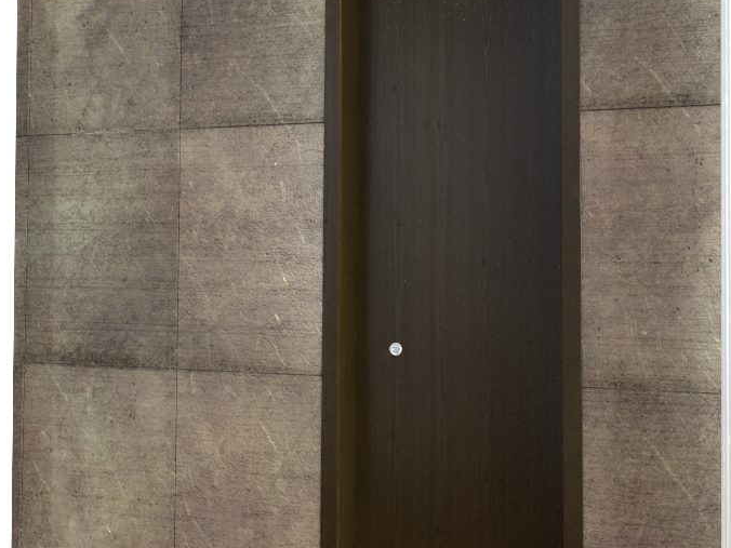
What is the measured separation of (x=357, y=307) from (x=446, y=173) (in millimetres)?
665

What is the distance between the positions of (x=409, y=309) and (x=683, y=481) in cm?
121

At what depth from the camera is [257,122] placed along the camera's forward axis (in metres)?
3.88

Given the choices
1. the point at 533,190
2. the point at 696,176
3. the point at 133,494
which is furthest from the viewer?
the point at 133,494

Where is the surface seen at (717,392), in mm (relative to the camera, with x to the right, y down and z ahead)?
(1214, 409, 3376)

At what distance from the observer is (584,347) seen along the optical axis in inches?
138

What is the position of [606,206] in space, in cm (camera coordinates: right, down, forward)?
(87, -24, 348)

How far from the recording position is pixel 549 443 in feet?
12.4

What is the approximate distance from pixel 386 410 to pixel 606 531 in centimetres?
97

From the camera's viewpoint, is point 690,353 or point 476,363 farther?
point 476,363

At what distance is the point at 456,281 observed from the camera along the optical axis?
12.7 feet

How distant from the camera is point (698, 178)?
3.38 metres

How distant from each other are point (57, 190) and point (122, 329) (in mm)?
686

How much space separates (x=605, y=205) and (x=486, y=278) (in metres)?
0.59

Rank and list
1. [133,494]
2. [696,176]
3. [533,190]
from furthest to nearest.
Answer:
[133,494] → [533,190] → [696,176]

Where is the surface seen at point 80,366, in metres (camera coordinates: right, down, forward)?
(-1.23, 0.40, 4.12)

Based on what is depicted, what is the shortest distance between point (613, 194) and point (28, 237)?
8.19 ft

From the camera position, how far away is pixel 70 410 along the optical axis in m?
4.14

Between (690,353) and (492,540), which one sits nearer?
(690,353)

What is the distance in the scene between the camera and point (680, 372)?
11.2ft

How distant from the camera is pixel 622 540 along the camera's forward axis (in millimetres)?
3469

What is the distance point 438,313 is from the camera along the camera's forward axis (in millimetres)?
3900
